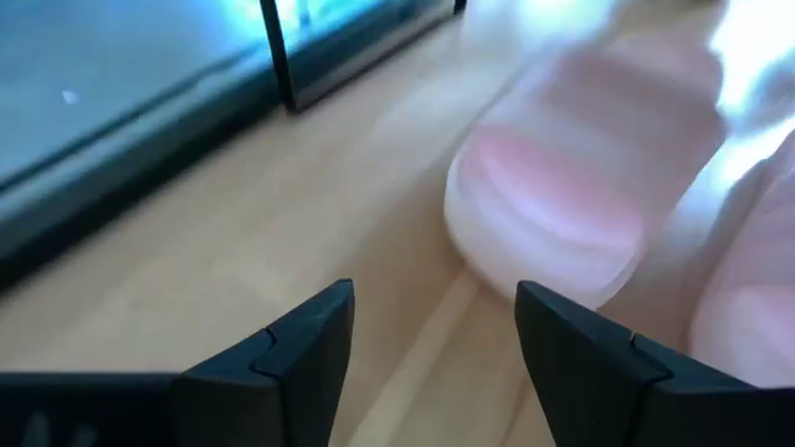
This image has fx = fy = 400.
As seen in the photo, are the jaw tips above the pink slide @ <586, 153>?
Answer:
No.
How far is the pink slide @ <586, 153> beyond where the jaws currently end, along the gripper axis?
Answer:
The forward offset of the pink slide @ <586, 153> from the gripper's fingertips along the gripper's axis is 3 in.
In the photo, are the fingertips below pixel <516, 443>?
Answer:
No.
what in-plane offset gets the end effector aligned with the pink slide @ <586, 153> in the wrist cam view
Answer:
Before approaching the pink slide @ <586, 153>, the arm must first move 3 in to the right and 1 in up.
